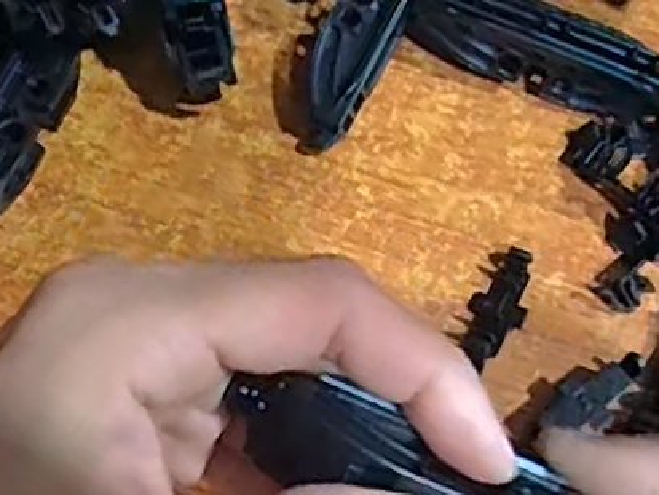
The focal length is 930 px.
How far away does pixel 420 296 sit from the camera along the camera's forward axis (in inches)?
9.88

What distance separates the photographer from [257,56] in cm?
28.4

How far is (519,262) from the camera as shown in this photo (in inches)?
9.72

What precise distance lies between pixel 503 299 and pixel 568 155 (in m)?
0.05

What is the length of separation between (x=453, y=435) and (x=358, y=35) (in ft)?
0.47

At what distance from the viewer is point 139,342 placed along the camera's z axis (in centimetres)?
13.1

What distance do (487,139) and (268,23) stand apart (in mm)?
77

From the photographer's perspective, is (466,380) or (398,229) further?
(398,229)

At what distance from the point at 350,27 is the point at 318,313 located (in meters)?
0.14

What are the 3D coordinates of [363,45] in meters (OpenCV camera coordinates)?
(0.009, -0.056, 0.259)

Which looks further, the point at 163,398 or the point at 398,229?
the point at 398,229

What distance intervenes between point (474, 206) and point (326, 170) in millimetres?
43

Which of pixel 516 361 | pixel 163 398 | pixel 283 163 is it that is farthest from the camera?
pixel 283 163

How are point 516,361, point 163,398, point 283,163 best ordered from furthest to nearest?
point 283,163
point 516,361
point 163,398

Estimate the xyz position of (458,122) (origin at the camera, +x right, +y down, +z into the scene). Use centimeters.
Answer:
(3.8, -3.7, 27.3)

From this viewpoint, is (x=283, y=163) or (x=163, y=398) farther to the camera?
(x=283, y=163)

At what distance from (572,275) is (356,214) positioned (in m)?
0.06

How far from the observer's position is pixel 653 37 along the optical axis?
0.29 metres

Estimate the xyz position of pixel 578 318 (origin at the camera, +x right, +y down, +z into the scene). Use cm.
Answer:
(6.6, 1.9, 24.7)

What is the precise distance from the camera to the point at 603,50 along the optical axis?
26.8cm

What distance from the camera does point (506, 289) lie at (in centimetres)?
24.6

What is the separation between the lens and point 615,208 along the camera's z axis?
0.26m

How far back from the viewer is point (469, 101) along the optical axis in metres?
0.28
